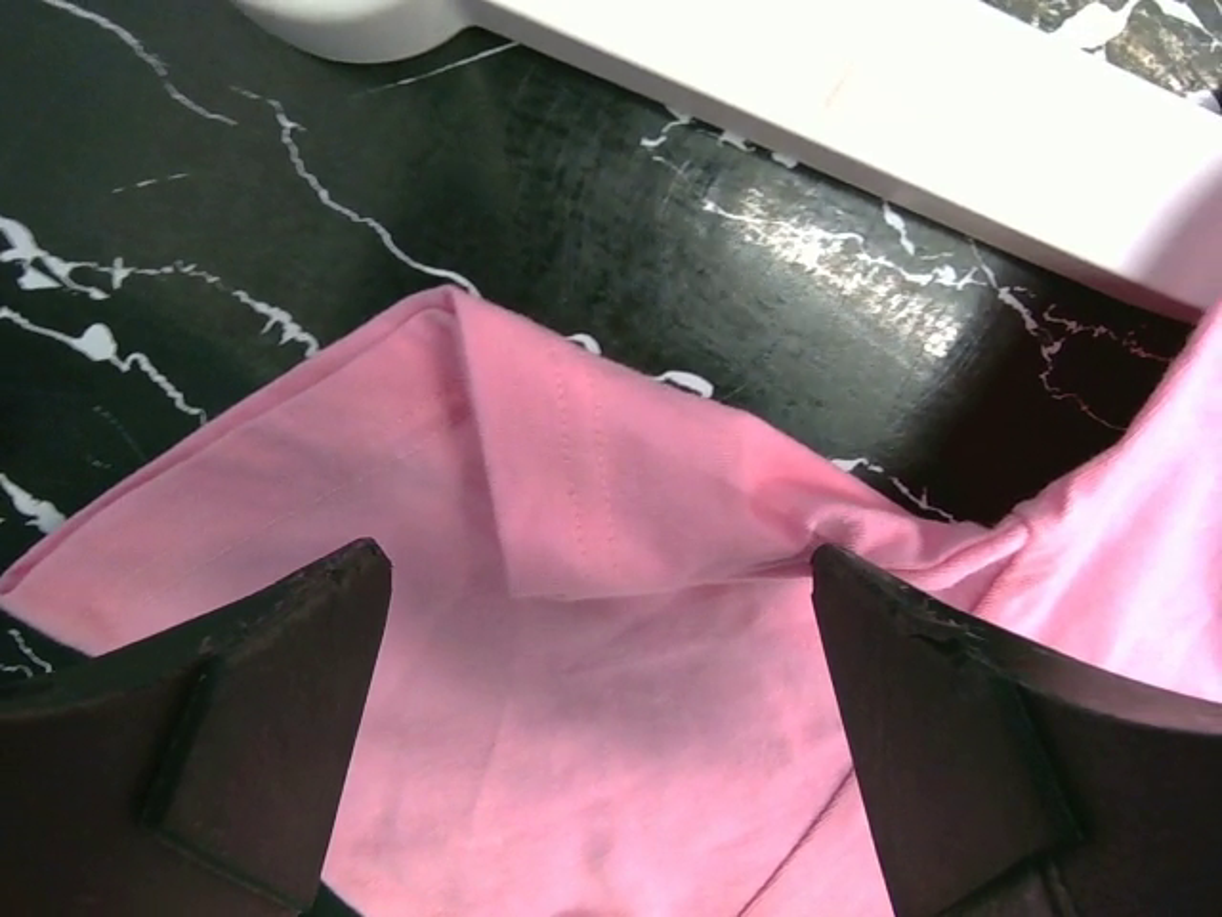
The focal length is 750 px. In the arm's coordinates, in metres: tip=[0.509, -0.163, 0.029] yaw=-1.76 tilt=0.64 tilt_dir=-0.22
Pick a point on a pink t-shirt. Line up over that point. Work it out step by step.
Pink t-shirt: pixel (600, 730)
Going straight down, the gripper lands at: (603, 555)
Error right in the picture ≈ 0.000 m
Error up in the picture ≈ -0.046 m
Picture right, in the arm's axes = (cos(yaw), sin(yaw)) = (cos(-1.76), sin(-1.76)) = (-0.188, -0.982)
Picture up, in the arm's axes = (-sin(yaw), cos(yaw)) = (0.982, -0.188)
Move = error right × picture right + error up × picture up = 0.000 × (-0.188, -0.982) + (-0.046) × (0.982, -0.188) = (-0.045, 0.009) m
Target = tip + move = (0.509, -0.163) + (-0.045, 0.009) = (0.464, -0.154) m
Length of the move = √((-0.045)² + 0.009²) = 0.046 m
Lined up to begin with (within 0.02 m)? 0.046 ≥ 0.02, so no
